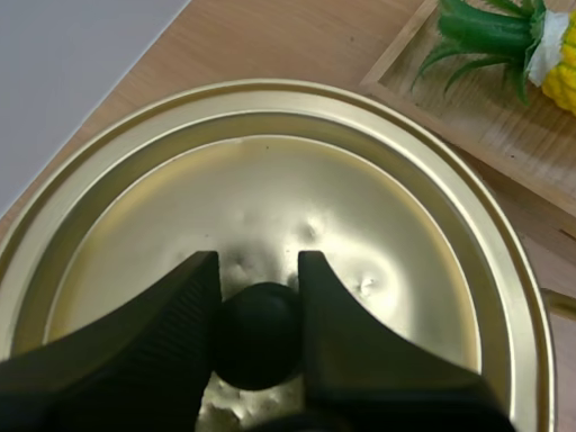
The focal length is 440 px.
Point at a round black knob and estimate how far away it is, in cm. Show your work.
Pixel: (259, 335)
Opposite edges: (257, 284), (257, 389)
Span in the image = 389 − 284 = 105 px
Physical span ≈ 2.6 cm
Distance from the camera = focal length × physical span / span in the image = 440 × 2.6 / 105 = 10.9 cm
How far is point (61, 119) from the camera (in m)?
0.30
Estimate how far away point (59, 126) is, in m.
0.30
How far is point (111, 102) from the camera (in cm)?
29.9
